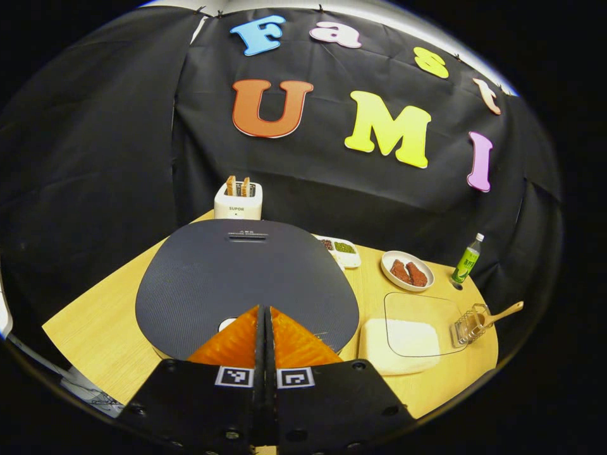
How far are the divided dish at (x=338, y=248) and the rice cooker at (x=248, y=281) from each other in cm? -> 47.0 cm
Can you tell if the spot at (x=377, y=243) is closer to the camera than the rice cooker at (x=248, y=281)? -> no
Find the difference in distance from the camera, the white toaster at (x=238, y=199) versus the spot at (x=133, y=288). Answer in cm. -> 18.4 cm
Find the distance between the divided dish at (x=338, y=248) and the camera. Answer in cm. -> 61.5 cm
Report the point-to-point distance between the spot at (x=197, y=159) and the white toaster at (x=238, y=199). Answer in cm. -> 43.7 cm
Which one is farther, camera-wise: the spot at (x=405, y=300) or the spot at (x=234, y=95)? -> the spot at (x=234, y=95)
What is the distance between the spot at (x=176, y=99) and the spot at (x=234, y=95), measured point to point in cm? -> 26.5 cm
